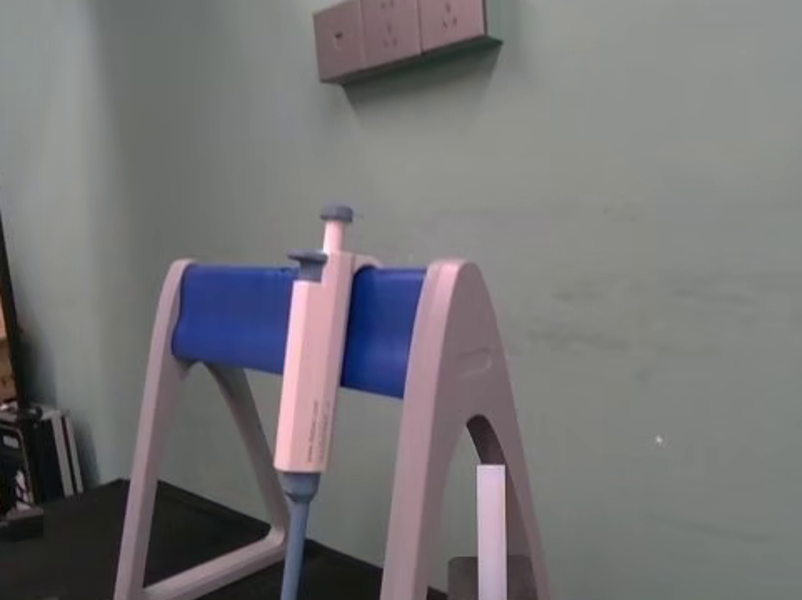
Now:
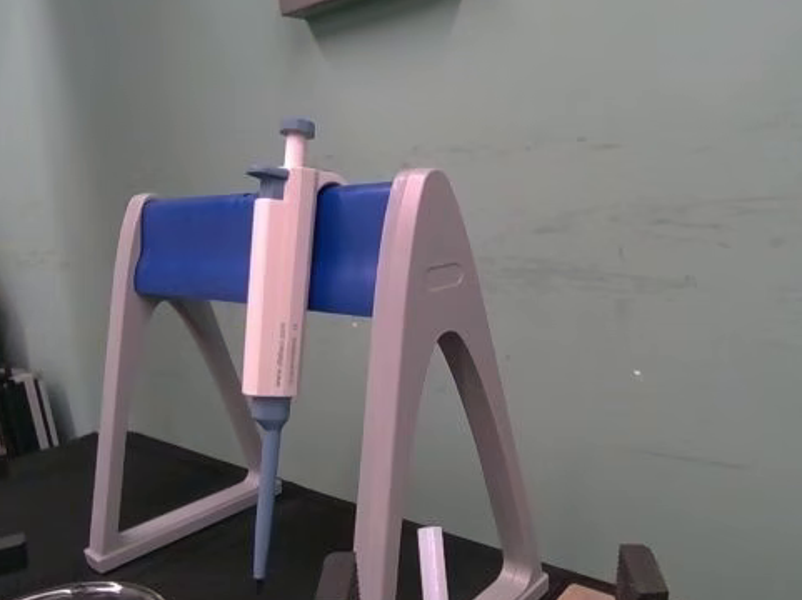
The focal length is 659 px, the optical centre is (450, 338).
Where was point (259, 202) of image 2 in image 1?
[298, 284]
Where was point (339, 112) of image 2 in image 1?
[370, 174]
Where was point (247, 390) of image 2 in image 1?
[279, 465]
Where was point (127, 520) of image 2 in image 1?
[152, 575]
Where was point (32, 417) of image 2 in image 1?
[58, 456]
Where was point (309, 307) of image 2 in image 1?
[341, 384]
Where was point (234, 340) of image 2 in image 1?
[259, 388]
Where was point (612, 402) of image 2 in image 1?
[633, 468]
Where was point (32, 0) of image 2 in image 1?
[84, 59]
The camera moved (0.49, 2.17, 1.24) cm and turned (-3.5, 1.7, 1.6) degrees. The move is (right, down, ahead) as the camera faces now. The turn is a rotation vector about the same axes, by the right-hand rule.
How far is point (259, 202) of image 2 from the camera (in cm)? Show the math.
Same point in image 1: (298, 284)
Lens distortion: small
Without the rotation = (298, 284) rotated by (3.5, -1.7, -1.6) degrees = (274, 247)
Disparity in y = 247 - 202 = 45 px
Pixels from centre = 247 - 338 = -91 px
Depth = (focal length * move down - pixels from centre * move ahead) / disparity = (659 * 2.17 - (-91) * 1.24) / 45 = (1430.03 - (-112.84)) / 45 = 1542.87 / 45 = 34.3 cm
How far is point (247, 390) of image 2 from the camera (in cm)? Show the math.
Same point in image 1: (279, 465)
Lens distortion: small
Without the rotation = (279, 465) rotated by (3.5, -1.7, -1.6) degrees = (263, 430)
Disparity in y = 430 - 390 = 40 px
Pixels from centre = 430 - 338 = 92 px
Depth = (focal length * move down - pixels from centre * move ahead) / disparity = (659 * 2.17 - 92 * 1.24) / 40 = (1430.03 - 114.08) / 40 = 1315.95 / 40 = 32.9 cm
